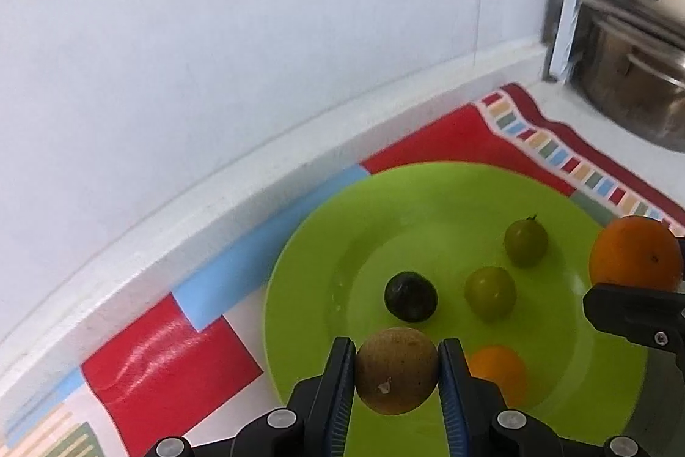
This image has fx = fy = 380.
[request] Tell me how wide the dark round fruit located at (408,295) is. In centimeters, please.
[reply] Approximately 2.9 centimeters.
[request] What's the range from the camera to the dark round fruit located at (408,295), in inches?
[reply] Close to 7.5 inches.
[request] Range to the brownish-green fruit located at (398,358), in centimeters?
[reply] The camera is 10.2 centimeters from the brownish-green fruit located at (398,358).
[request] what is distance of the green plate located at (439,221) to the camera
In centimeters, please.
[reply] It's about 24.5 centimeters away.
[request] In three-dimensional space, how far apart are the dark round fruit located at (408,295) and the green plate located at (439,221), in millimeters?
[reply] 73 millimeters or so.
